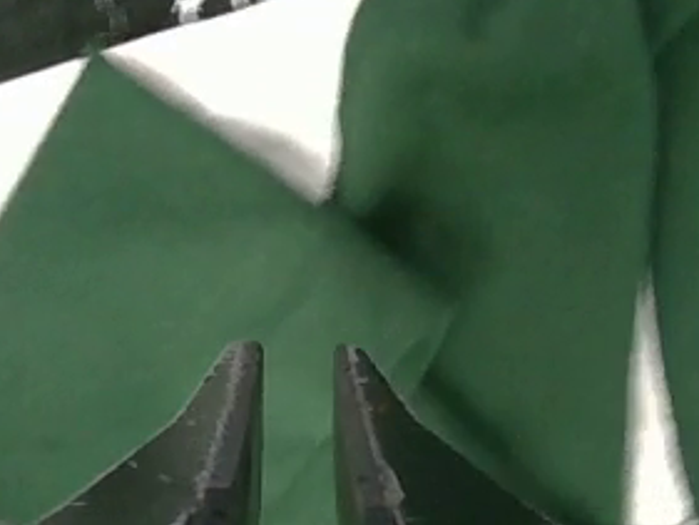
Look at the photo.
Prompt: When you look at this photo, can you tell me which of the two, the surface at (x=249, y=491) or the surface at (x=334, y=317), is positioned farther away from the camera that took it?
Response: the surface at (x=334, y=317)

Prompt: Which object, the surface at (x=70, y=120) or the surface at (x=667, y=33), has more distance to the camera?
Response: the surface at (x=70, y=120)

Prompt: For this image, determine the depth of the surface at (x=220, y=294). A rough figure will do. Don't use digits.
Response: twenty-two centimetres

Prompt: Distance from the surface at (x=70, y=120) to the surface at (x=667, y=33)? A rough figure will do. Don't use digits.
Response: thirteen centimetres

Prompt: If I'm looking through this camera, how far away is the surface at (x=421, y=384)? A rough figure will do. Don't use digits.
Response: twenty-two centimetres

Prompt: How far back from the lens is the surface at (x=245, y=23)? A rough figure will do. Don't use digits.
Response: twenty-two centimetres

